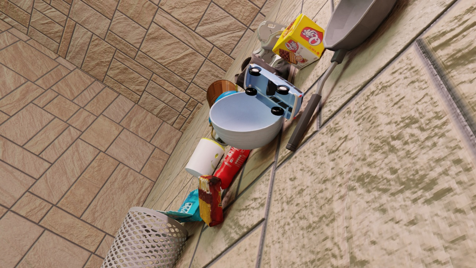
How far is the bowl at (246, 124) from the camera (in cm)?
68.5
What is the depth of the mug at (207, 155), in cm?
102.3
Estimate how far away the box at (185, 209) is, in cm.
87.3
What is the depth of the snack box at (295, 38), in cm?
75.5
